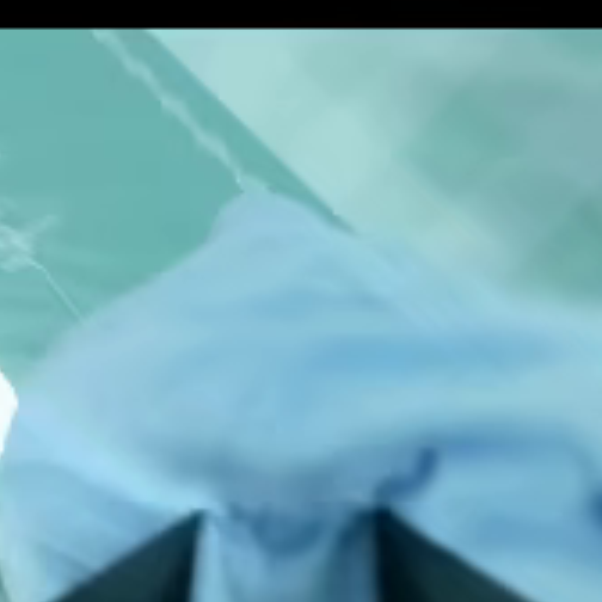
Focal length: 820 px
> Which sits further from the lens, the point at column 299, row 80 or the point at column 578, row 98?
point at column 299, row 80
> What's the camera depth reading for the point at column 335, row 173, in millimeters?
395
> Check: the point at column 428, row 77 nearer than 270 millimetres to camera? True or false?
false
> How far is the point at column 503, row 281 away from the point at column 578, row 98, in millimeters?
81
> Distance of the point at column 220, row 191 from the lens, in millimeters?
421
